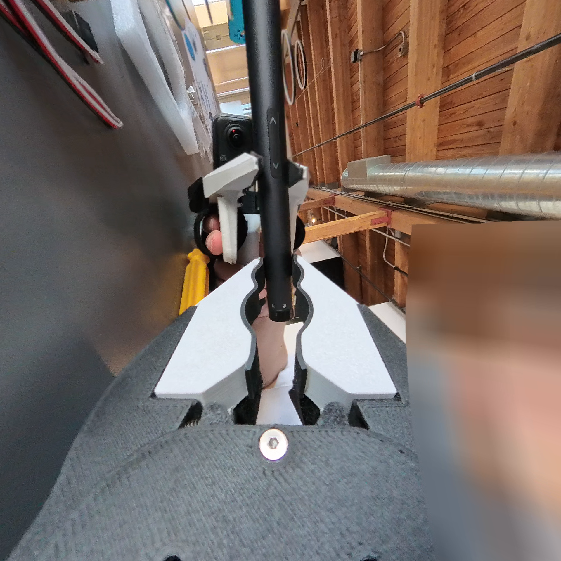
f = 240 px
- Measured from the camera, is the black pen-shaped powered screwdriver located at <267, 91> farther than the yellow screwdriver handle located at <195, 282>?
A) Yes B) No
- B
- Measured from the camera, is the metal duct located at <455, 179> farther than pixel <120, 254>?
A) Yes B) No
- A
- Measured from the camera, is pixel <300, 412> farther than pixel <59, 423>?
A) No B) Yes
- B
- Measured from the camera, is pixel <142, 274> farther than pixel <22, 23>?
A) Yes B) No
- A
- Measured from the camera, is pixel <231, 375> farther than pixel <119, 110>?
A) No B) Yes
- A
